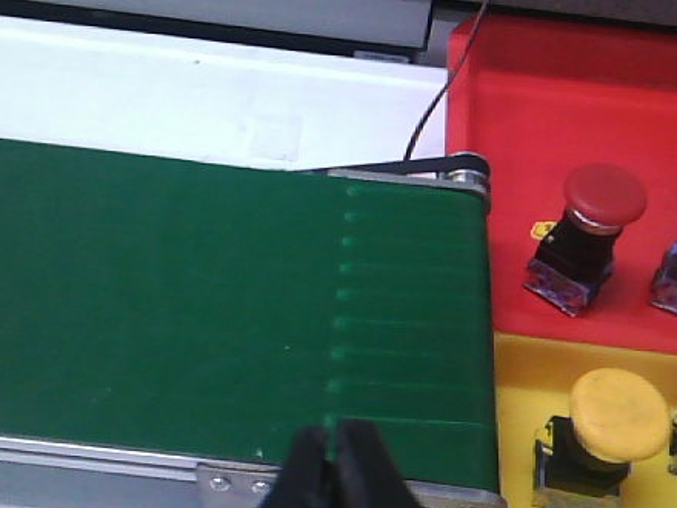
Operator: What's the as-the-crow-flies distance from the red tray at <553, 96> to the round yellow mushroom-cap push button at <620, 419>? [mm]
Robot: 293
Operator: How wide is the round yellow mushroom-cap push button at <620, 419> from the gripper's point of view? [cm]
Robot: 3.6
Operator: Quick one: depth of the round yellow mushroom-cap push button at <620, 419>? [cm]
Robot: 28.5
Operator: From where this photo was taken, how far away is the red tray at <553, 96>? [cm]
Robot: 51.5
